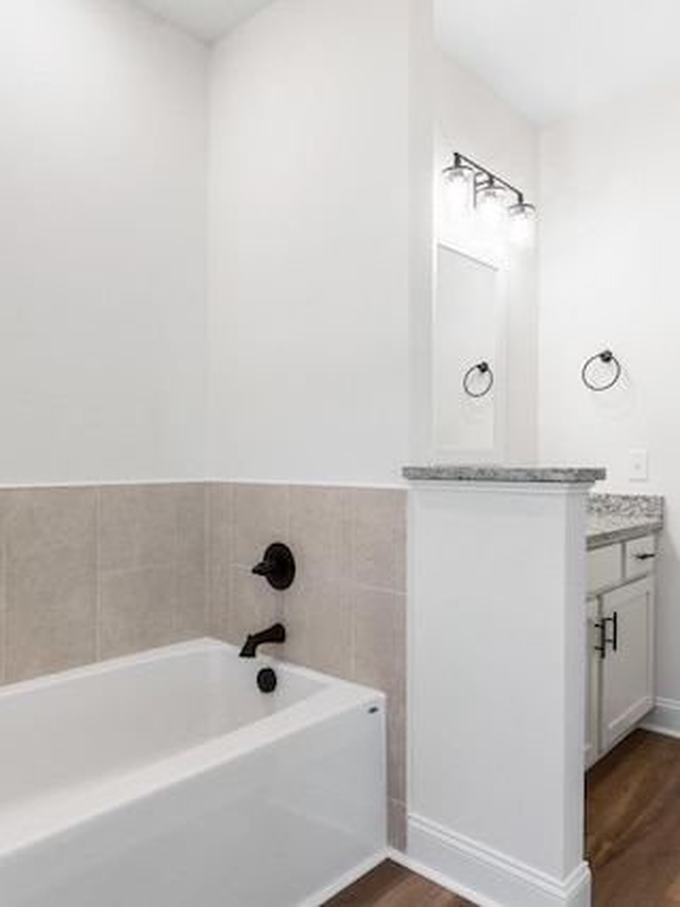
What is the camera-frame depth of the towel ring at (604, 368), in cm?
277.7
